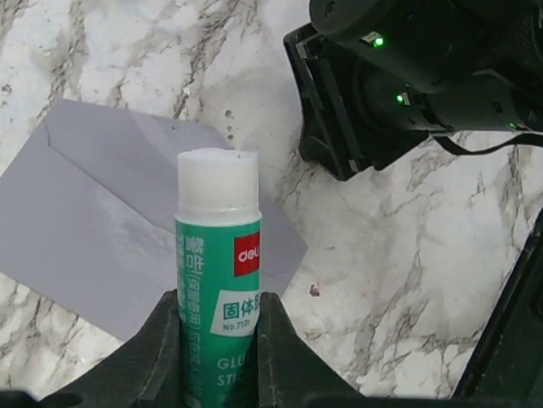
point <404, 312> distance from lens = 40.8 cm.
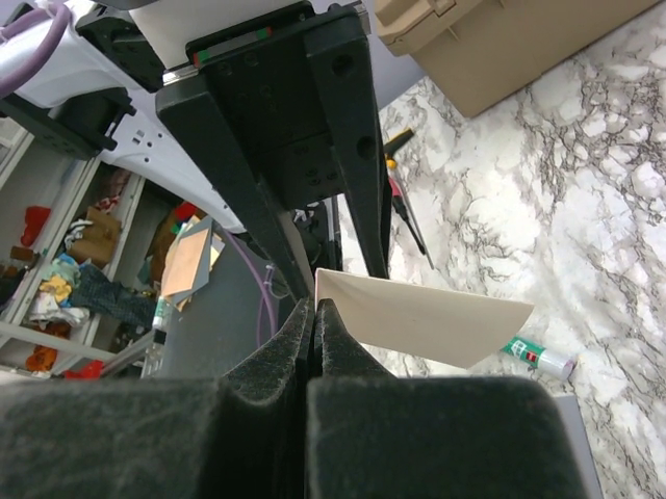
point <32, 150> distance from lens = 251.7 cm.
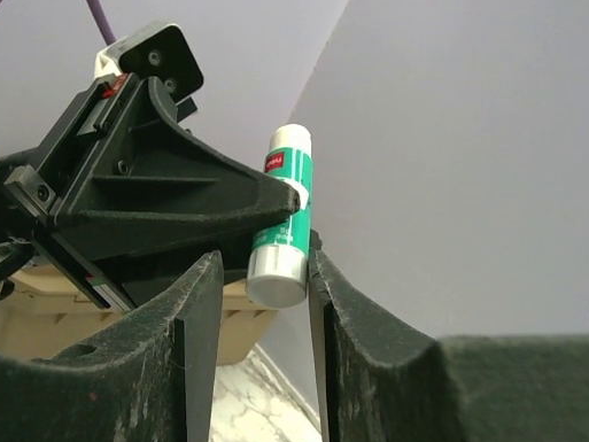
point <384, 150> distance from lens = 76.4 cm.
